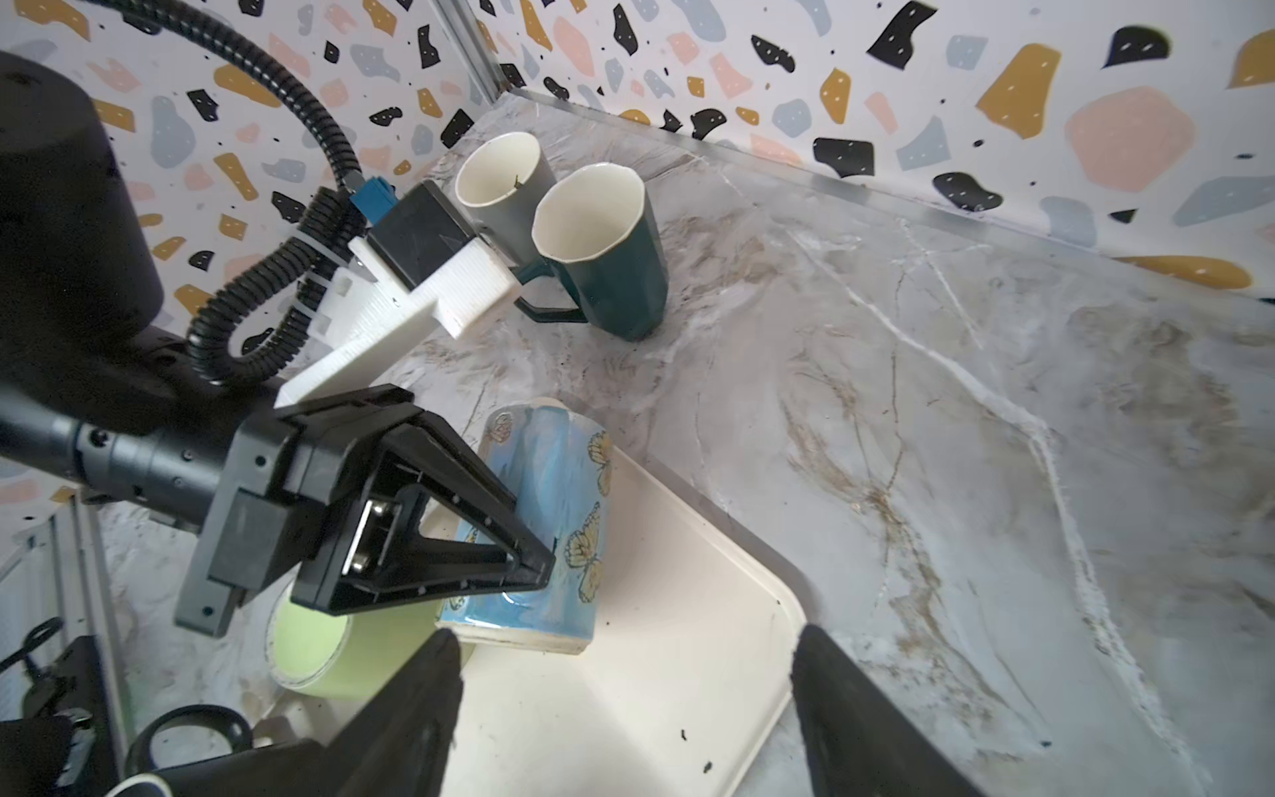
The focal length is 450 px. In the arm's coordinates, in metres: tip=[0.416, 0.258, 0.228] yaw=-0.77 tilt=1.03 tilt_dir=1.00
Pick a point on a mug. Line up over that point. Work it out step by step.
Mug: pixel (595, 234)
Where the gripper would land: (728, 664)
Gap right in the picture ≈ -0.065 m
Gap up in the picture ≈ 0.282 m
Picture right, in the arm's axes = (cos(yaw), sin(yaw)) = (cos(-0.77), sin(-0.77)) = (0.718, -0.696)
Picture up, in the arm's axes = (-sin(yaw), cos(yaw)) = (0.696, 0.718)
Move = gap right × picture right + gap up × picture up = -0.065 × (0.718, -0.696) + 0.282 × (0.696, 0.718) = (0.150, 0.248) m
New position = tip + move = (0.416, 0.258) + (0.150, 0.248) = (0.566, 0.506) m
Distance to move = √(0.150² + 0.248²) = 0.290 m
Already lined up (within 0.02 m)? 0.290 ≥ 0.02, so no
